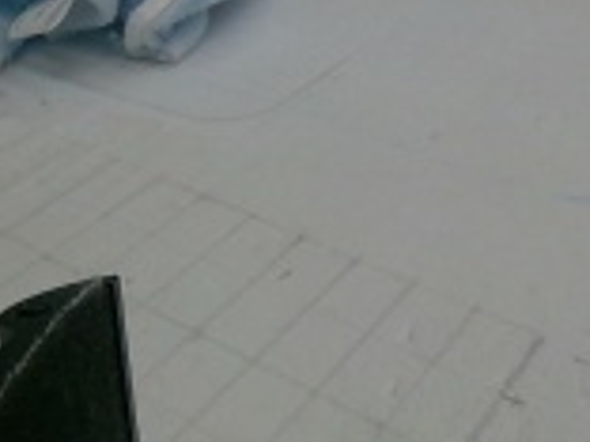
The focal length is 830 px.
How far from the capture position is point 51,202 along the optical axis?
272 mm

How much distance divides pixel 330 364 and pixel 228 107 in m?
0.137

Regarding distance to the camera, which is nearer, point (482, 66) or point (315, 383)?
point (315, 383)

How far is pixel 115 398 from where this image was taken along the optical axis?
3.77 inches

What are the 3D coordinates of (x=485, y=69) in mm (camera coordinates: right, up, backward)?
(77, 60, -329)

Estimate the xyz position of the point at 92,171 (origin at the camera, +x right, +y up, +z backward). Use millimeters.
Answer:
(-66, 16, -284)

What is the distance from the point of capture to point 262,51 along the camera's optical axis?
35.0 centimetres

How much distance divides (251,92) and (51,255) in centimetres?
10.9

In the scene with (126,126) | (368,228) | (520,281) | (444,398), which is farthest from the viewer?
(126,126)

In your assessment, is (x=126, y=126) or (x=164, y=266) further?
(x=126, y=126)

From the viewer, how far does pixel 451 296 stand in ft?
0.737

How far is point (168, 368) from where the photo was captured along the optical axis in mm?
210

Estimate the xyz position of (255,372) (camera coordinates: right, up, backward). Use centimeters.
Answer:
(-1.0, -3.8, -20.7)

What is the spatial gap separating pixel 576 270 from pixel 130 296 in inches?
4.98

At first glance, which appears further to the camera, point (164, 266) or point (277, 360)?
point (164, 266)

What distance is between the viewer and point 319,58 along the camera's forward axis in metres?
0.343

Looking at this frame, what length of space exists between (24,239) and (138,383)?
2.91 inches

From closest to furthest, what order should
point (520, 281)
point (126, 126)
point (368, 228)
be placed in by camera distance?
1. point (520, 281)
2. point (368, 228)
3. point (126, 126)

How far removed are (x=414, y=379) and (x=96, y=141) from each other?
15.5 cm

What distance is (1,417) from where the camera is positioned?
71 mm

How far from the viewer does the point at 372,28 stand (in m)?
0.363

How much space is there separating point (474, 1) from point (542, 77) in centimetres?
7.5

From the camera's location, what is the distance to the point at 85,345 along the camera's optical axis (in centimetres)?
8.9
